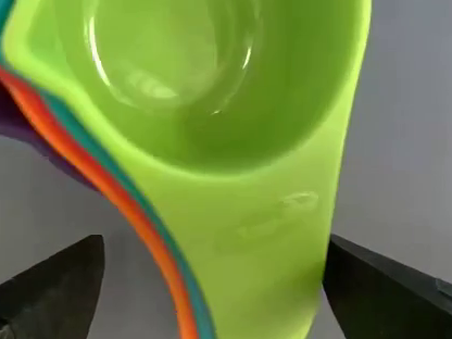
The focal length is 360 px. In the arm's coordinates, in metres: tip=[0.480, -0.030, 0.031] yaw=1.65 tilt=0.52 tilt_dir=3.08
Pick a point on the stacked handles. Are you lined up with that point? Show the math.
Stacked handles: pixel (276, 250)
Where the gripper would land: (219, 258)
Offset right in the picture ≈ 0.009 m
Offset up in the picture ≈ 0.002 m
Picture right, in the arm's axes = (cos(yaw), sin(yaw)) = (cos(1.65), sin(1.65)) = (-0.079, 0.997)
Picture up, in the arm's axes = (-sin(yaw), cos(yaw)) = (-0.997, -0.079)
Move = offset right × picture right + offset up × picture up = 0.009 × (-0.079, 0.997) + 0.002 × (-0.997, -0.079) = (-0.003, 0.009) m
Target = tip + move = (0.480, -0.030) + (-0.003, 0.009) = (0.477, -0.021) m
Distance to move = √((-0.003)² + 0.009²) = 0.009 m
Lined up (within 0.02 m)? 0.009 < 0.02, so yes
